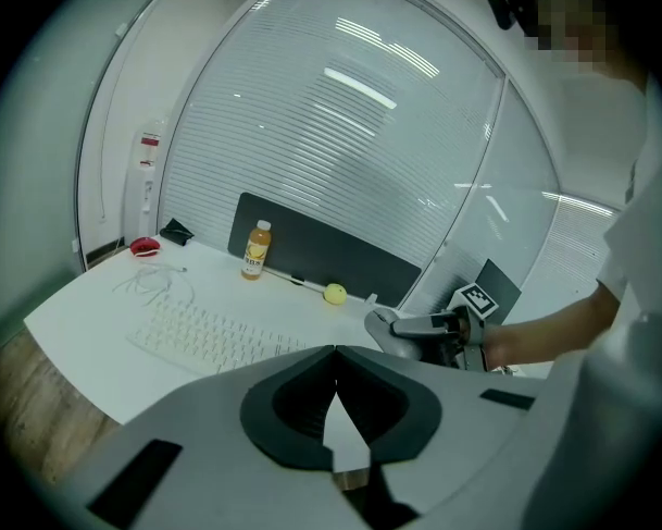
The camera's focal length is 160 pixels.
How far into the scene is the surface at (483, 336), counting from the camera?
1. 16.4 centimetres
2. 7.6 centimetres
1. 16.4 centimetres
Let me know the depth of the surface at (475, 230).
1. 61.1 centimetres
2. 6.8 centimetres
3. 14.2 centimetres
4. 29.4 centimetres
1. 61.1 centimetres
What depth does the camera see the surface at (369, 125) at?
1. 25.0 centimetres
2. 43.1 centimetres
2. 43.1 centimetres
Would you say the surface at (323, 184) sits under 120 centimetres away from the camera?
1. Yes
2. No
1. Yes
Quick one: depth of the surface at (439, 208)?
1. 56.0 centimetres
2. 97.3 centimetres
1. 56.0 centimetres
The surface at (445, 347) — depth?
1. 9.9 centimetres
2. 19.9 centimetres
2. 19.9 centimetres
